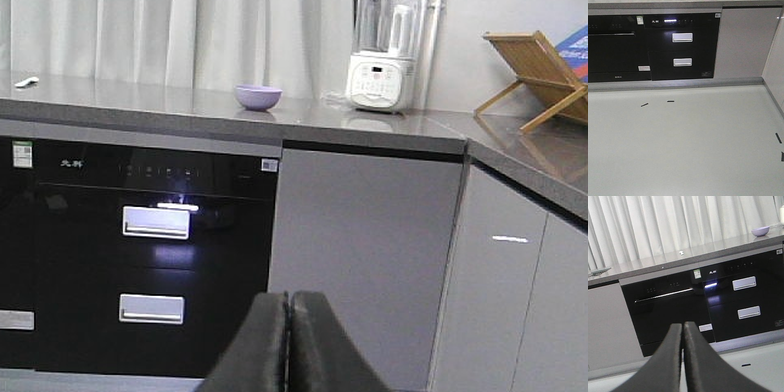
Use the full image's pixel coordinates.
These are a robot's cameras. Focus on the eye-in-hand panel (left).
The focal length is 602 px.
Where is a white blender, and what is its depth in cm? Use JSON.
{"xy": [380, 54], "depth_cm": 182.1}
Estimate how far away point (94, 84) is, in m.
1.843
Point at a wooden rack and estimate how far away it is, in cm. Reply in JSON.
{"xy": [536, 77], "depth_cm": 186.6}
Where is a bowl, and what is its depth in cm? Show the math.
Pixel: (259, 96)
Opposite edges: (235, 96), (279, 100)
Apparent size = sqrt((279 - 235)^2 + (100 - 96)^2) = 44 px
Actual size: about 11.8 cm
Distance from the camera = focal length * actual size / apparent size = 602 * 11.8 / 44 = 161.4 cm
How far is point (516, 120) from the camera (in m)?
2.025
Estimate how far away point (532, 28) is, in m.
2.039
